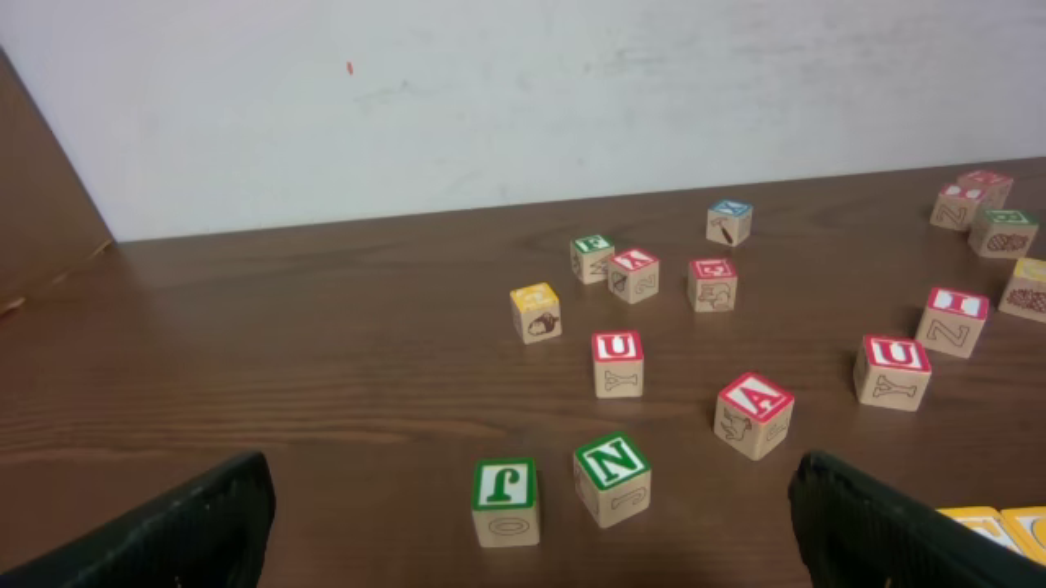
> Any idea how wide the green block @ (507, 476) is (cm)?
Roughly 3.0 cm.
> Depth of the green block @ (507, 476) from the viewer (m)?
Its depth is about 0.262 m.
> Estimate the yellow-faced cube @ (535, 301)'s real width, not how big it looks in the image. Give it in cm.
About 3.4 cm.
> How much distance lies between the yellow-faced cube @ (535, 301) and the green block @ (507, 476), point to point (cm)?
Best guess: 15.4 cm.
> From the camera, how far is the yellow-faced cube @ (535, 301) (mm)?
Approximately 389 mm.
